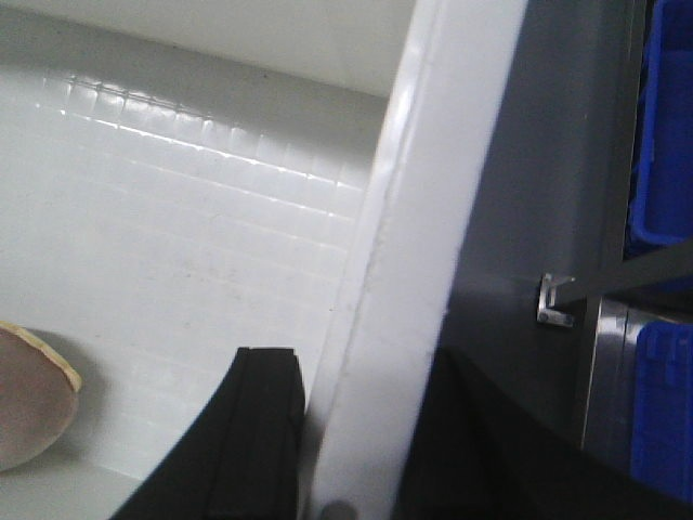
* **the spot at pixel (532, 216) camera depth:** 44.2 inches
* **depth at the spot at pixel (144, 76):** 12.5 inches
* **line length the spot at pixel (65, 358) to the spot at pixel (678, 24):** 42.9 inches
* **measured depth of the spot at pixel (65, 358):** 12.5 inches
